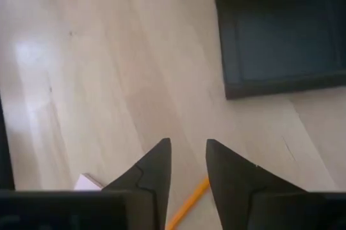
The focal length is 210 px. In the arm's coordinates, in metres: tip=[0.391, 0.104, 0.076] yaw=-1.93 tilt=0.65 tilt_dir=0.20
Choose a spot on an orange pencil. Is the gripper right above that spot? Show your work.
Orange pencil: pixel (188, 202)
Where the gripper would land: (218, 150)
Error right in the picture ≈ -0.028 m
Error up in the picture ≈ -0.047 m
Picture right, in the arm's axes = (cos(yaw), sin(yaw)) = (cos(-1.93), sin(-1.93)) = (-0.352, -0.936)
Picture up, in the arm's axes = (-sin(yaw), cos(yaw)) = (0.936, -0.352)
Move = error right × picture right + error up × picture up = -0.028 × (-0.352, -0.936) + (-0.047) × (0.936, -0.352) = (-0.034, 0.043) m
Target = tip + move = (0.391, 0.104) + (-0.034, 0.043) = (0.357, 0.147) m
Distance to move = √((-0.034)² + 0.043²) = 0.055 m
Lined up (within 0.02 m)? 0.055 ≥ 0.02, so no
